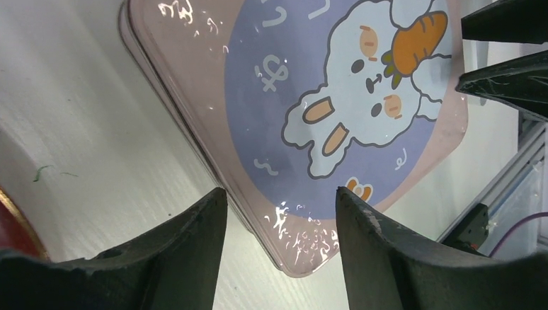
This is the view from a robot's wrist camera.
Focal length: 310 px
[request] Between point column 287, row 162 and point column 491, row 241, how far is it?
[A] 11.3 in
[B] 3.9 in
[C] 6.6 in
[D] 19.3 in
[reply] [D] 19.3 in
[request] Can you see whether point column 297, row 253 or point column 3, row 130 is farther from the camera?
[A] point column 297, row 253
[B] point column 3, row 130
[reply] [A] point column 297, row 253
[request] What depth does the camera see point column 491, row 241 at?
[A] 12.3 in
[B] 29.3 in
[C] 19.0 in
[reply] [C] 19.0 in
